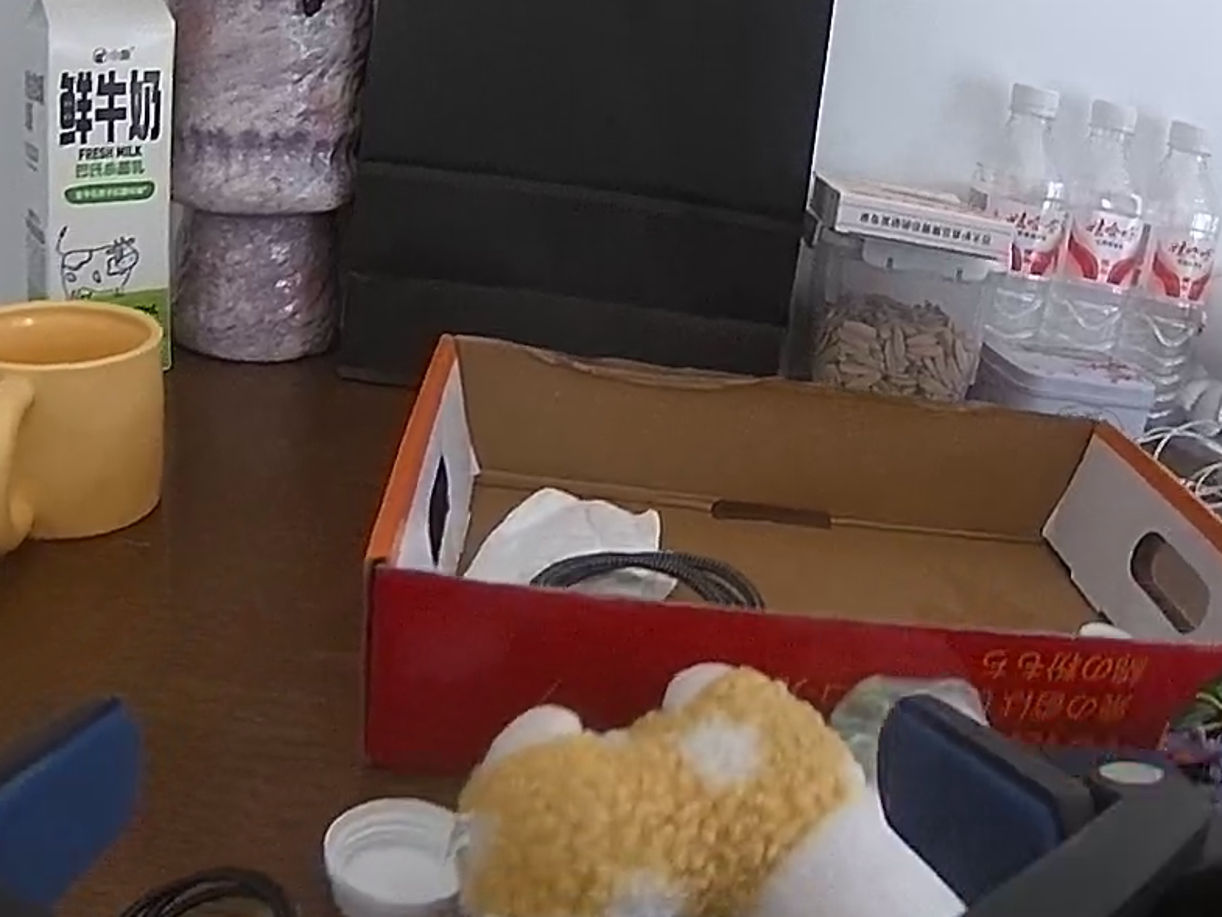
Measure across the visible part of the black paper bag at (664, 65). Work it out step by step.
Real size ≈ 25.2 cm
Edges: (374, 27), (821, 87)
Size in the image = √((821 − 374)² + (87 − 27)²) = 451 px
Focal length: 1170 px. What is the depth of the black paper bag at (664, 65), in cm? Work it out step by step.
Depth = focal length × real size / size in the image = 1170 × 25.2 / 451 = 65.4 cm
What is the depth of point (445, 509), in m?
0.455
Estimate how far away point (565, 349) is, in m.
0.675
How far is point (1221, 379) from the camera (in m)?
0.721
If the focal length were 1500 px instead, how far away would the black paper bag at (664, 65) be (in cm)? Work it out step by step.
Depth = focal length × real size / size in the image = 1500 × 25.2 / 451 = 83.8 cm
